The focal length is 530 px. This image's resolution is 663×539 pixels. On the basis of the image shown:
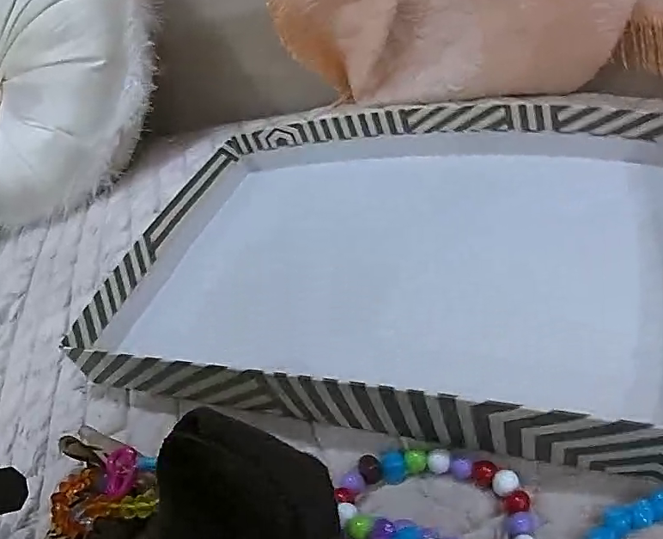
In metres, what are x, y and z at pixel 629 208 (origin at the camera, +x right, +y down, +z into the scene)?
(0.166, -0.045, 0.266)

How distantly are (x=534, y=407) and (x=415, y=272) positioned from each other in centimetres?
12.9

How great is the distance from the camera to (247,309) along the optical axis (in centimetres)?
29.5

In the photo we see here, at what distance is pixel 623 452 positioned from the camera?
14.9 cm

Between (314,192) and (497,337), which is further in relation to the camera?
(314,192)

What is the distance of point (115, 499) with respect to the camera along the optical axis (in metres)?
0.189

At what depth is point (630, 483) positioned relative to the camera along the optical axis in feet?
0.515

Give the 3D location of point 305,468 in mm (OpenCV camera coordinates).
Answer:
(-6, 47, 119)

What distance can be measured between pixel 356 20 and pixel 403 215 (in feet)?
0.754

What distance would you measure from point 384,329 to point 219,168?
223 millimetres

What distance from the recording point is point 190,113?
65.1cm

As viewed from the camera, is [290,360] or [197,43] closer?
[290,360]

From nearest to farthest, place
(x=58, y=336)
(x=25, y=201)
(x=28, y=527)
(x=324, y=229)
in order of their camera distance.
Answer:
(x=28, y=527) → (x=324, y=229) → (x=58, y=336) → (x=25, y=201)

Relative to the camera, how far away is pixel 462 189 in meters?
0.322

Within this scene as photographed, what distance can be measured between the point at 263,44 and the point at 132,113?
0.159 metres

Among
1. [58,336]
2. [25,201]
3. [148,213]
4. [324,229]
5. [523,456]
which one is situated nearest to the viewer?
[523,456]

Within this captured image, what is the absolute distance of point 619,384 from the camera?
0.188 metres

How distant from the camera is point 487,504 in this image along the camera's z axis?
0.557 ft

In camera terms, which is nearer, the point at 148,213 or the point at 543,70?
the point at 543,70

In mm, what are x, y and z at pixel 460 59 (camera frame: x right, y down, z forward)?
(109, -183, 419)

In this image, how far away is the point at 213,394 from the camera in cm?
23.9

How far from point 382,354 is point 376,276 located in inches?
2.19

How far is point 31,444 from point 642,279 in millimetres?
352
